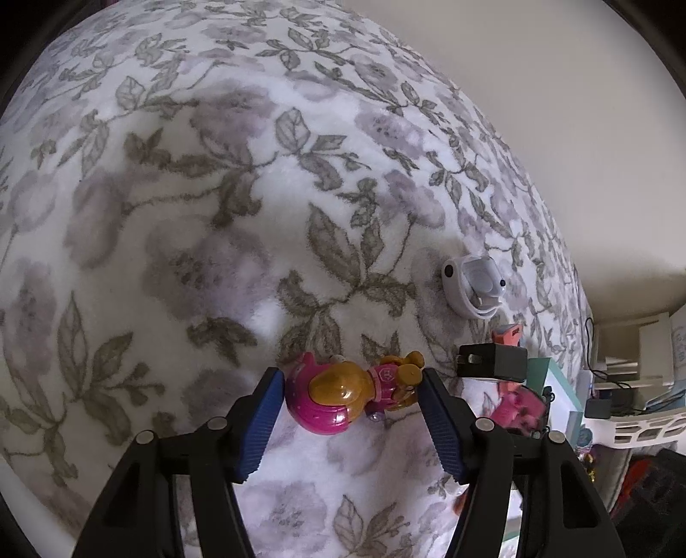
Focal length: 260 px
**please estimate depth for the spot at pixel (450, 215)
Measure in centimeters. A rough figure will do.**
21 cm or so.

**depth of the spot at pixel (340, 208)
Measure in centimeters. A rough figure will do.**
Its depth is about 16 cm.

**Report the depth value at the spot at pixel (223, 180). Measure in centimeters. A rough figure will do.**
13 cm, roughly.

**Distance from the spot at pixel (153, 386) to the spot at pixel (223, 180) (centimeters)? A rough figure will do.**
12 cm or so.

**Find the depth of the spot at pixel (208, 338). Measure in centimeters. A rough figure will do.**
About 12 cm.

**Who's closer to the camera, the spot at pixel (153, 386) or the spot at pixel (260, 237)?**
the spot at pixel (153, 386)

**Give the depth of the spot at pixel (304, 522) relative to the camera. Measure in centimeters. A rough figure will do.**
About 12 cm from the camera.

